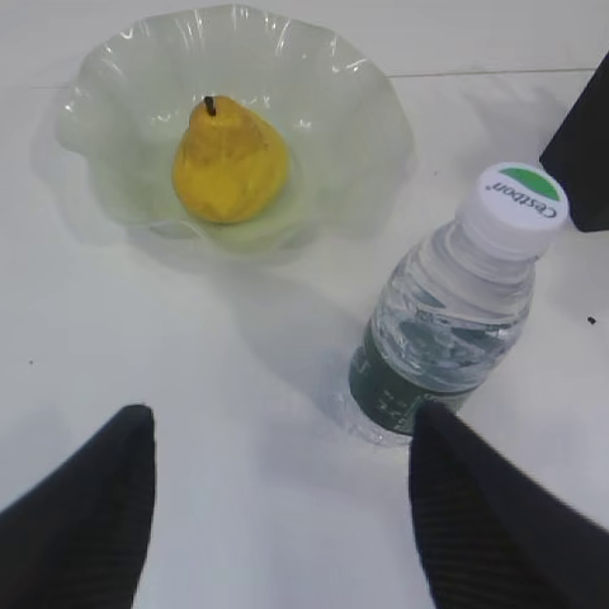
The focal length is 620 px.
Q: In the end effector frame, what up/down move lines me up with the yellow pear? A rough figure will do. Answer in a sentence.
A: In the gripper frame, the vertical correction needed to align with the yellow pear is 0.01 metres up.
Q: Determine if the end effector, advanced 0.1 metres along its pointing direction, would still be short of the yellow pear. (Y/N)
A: Y.
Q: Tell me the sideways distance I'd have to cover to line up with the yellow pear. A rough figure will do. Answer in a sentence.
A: To be in line with the yellow pear, the fingertips should slide 0.03 metres left.
